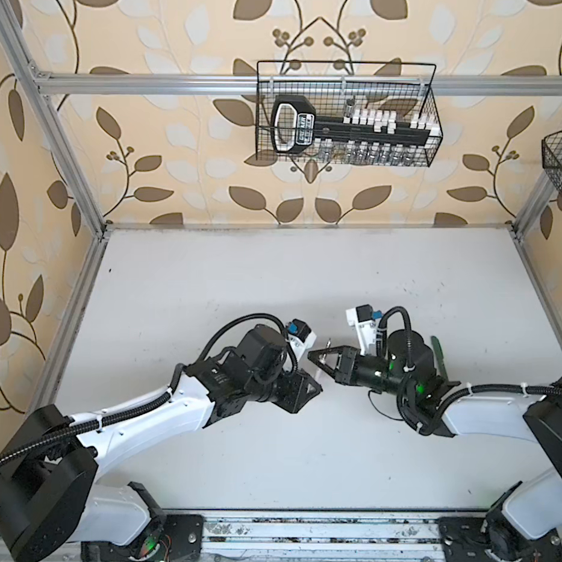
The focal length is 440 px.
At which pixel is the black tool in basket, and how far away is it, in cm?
(296, 128), 85.4 cm
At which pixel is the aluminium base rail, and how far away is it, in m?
(248, 556), 0.738 m
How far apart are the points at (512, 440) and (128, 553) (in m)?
0.551
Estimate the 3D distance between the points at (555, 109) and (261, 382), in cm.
88.8
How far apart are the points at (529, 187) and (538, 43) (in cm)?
38.8
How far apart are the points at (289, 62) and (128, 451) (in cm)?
78.0
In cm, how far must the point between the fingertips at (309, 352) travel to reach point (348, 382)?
11.0
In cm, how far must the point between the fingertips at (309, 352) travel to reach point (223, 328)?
17.6
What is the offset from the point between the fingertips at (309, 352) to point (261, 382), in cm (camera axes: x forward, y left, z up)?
-16.6, 8.4, -1.5
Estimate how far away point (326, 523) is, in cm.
77.4
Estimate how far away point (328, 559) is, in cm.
74.3
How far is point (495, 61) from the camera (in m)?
0.904
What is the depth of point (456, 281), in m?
1.106
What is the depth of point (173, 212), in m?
1.240
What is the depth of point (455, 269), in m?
1.131
